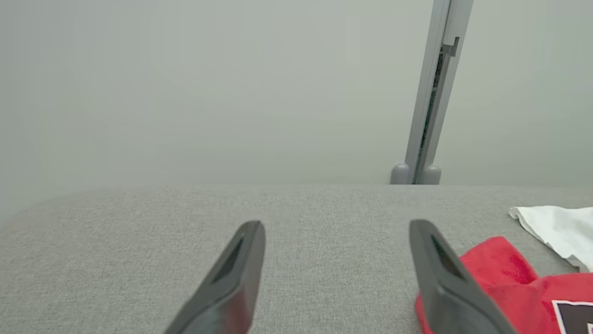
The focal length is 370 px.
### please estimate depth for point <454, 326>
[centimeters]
~6.7 centimeters.

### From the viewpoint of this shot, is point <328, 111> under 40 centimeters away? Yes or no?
No.

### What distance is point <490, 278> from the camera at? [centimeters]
~24.8 centimeters.

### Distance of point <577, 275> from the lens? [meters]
~0.245 meters.

